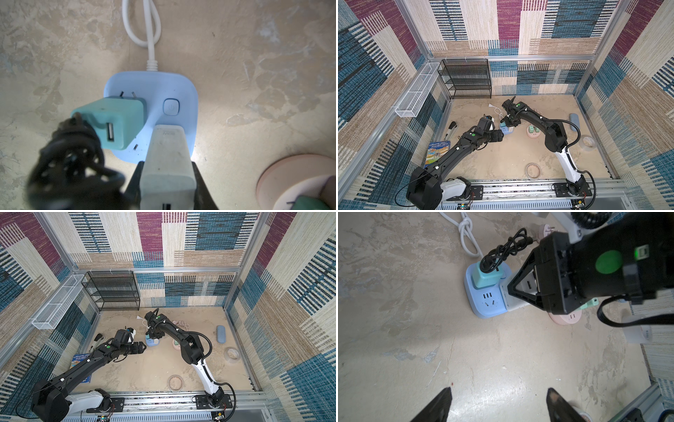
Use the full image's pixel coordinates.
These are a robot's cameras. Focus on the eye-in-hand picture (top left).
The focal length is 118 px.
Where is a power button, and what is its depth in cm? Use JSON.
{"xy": [171, 107], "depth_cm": 11.9}
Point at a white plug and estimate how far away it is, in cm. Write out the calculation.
Location: (167, 160)
Endpoints: (143, 167), (192, 167)
Span in the image = 192 − 143 = 49 px
Physical span ≈ 3.1 cm
Depth = focal length × physical span ÷ span in the image = 118 × 3.1 ÷ 49 = 7.5 cm
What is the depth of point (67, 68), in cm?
15.4
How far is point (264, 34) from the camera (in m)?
0.116
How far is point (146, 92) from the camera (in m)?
0.119
